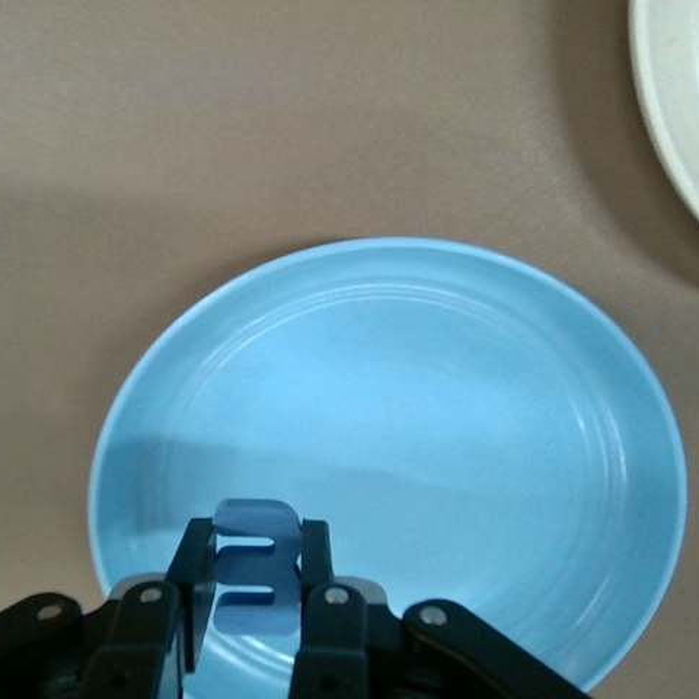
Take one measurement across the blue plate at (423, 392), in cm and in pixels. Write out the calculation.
Real size ~ 18.2 cm
Opposite edges: (124, 384), (685, 499)
Size in pixels = sqrt((685 - 124)**2 + (499 - 384)**2) = 573 px
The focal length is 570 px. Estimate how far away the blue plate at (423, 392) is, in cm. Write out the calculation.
Depth = focal length * real size / size in pixels = 570 * 18.2 / 573 = 18.1 cm
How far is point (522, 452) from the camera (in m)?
0.201
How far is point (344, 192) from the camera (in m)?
0.184
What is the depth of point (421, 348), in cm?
19.2
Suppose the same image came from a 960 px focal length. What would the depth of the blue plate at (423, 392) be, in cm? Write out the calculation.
Depth = focal length * real size / size in pixels = 960 * 18.2 / 573 = 30.5 cm
